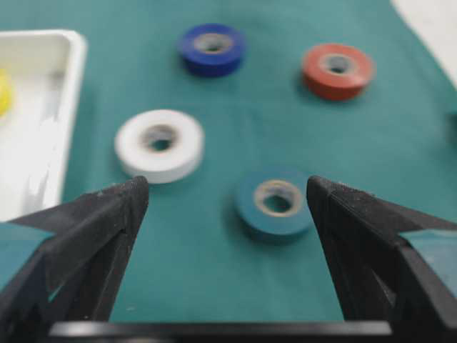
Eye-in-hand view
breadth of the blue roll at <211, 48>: 73 mm
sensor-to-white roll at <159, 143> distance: 439 mm
